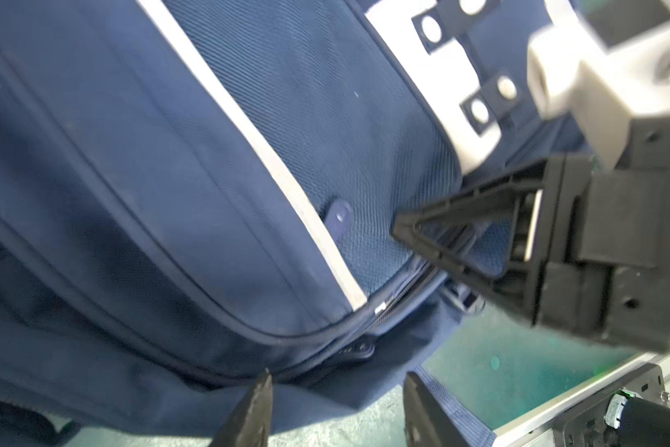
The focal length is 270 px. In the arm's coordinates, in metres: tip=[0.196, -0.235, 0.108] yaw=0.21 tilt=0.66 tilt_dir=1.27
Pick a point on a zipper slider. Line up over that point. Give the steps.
Zipper slider: pixel (358, 350)
Spot straight below the gripper: (298, 351)
Gap right in the picture ~ 0.041 m
Gap up in the picture ~ -0.007 m
Picture right, in the arm's axes = (cos(yaw), sin(yaw)) = (cos(0.21), sin(0.21)) = (0.978, 0.208)
Picture up, in the arm's axes = (-sin(yaw), cos(yaw)) = (-0.208, 0.978)
Move = gap right * picture right + gap up * picture up = 0.041 * (0.978, 0.208) + (-0.007) * (-0.208, 0.978) = (0.042, 0.002) m
Target = tip + move = (0.196, -0.235) + (0.042, 0.002) = (0.238, -0.233) m
Distance to move = sqrt(0.042**2 + 0.002**2) = 0.042 m
Lined up already (within 0.02 m)? 0.042 >= 0.02, so no
